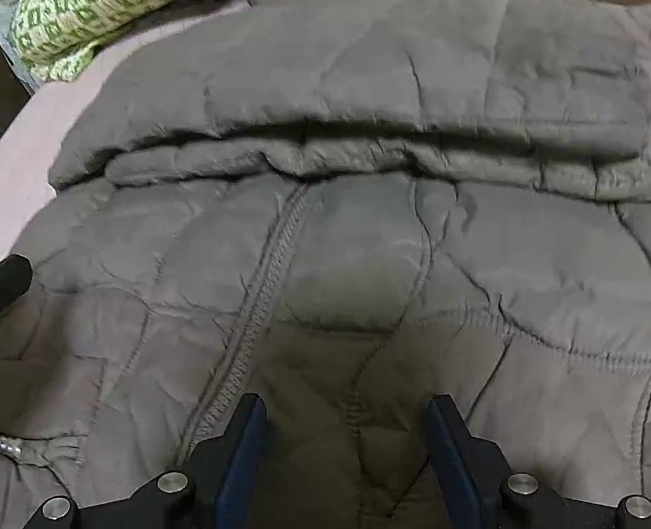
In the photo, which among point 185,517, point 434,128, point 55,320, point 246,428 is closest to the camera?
point 185,517

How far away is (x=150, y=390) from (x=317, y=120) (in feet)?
0.439

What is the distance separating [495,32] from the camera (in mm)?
165

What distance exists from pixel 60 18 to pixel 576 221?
74.8 cm

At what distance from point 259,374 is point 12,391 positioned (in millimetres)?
158

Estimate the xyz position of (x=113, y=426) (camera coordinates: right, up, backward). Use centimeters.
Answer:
(-9.0, -6.6, -14.7)

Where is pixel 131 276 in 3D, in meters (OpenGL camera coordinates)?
(-0.100, -0.005, -0.194)

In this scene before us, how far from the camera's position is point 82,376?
166 millimetres

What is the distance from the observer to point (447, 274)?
0.483ft

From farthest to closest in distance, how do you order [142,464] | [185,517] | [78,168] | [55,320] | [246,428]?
[78,168] → [55,320] → [142,464] → [246,428] → [185,517]

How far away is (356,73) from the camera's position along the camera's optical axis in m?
0.170

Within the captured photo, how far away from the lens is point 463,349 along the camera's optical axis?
0.420 feet

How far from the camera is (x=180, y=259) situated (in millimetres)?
191

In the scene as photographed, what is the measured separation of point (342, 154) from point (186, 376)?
121 millimetres

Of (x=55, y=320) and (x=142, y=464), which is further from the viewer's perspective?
(x=55, y=320)

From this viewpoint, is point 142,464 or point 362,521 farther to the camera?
point 142,464

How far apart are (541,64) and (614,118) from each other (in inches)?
1.55

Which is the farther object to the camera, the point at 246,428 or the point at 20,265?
the point at 20,265

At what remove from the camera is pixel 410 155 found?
17.8 centimetres

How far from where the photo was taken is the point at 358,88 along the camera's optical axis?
0.545 feet

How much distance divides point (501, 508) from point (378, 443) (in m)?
0.056

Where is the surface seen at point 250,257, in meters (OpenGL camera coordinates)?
(-0.033, 0.003, -0.181)

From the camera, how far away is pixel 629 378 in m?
0.102
